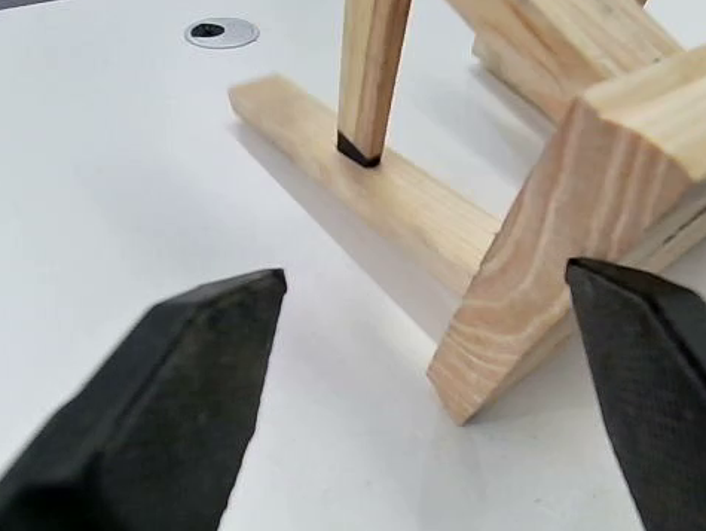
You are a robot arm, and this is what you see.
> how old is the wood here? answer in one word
unknown
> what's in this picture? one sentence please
two dark gripper fingers reach over a white surface toward some pale wooden pieces, with a small googly eye near the top left.
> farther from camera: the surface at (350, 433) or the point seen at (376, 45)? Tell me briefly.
The more distant is the point seen at (376, 45).
